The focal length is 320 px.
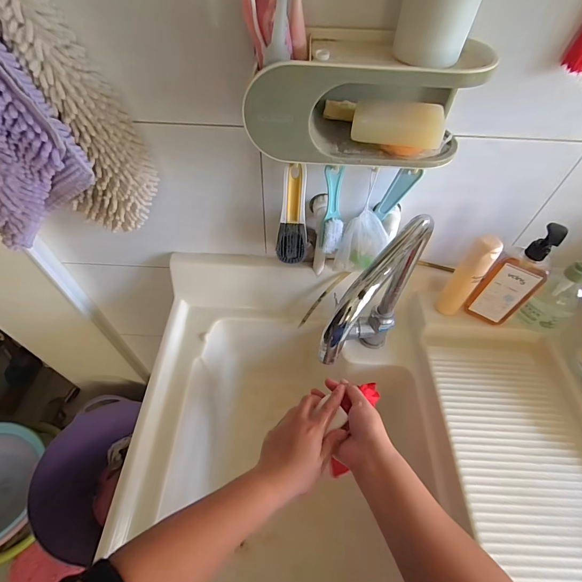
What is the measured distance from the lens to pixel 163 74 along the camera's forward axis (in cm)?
41.7

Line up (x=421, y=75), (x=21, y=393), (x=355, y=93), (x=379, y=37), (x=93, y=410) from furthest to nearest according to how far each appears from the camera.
(x=21, y=393)
(x=93, y=410)
(x=355, y=93)
(x=379, y=37)
(x=421, y=75)

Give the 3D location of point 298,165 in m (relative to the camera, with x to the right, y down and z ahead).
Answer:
(0.010, -0.168, 0.434)

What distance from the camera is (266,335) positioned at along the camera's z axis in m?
0.753

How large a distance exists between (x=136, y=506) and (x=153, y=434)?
95 millimetres

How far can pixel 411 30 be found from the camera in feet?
1.038

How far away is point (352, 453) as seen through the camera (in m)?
0.388

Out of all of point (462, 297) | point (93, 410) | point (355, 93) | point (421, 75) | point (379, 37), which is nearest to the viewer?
point (421, 75)

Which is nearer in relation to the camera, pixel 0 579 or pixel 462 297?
pixel 462 297

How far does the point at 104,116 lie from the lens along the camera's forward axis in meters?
0.393

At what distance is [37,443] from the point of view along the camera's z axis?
115.8 cm

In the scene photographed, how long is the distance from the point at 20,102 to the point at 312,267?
45.6 centimetres

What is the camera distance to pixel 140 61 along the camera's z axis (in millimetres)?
402

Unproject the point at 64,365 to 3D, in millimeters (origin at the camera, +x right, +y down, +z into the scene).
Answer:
(-740, 243, 1060)

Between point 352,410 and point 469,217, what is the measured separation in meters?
0.399

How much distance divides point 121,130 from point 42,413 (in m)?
1.374

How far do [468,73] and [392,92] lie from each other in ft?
0.364

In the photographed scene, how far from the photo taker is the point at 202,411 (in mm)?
617

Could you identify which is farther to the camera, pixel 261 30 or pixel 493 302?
pixel 493 302

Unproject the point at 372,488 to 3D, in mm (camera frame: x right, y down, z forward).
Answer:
(90, 217, 356)

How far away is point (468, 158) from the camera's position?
53.4 centimetres

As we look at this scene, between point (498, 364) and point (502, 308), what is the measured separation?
0.348 feet

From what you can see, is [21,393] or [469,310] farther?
[21,393]
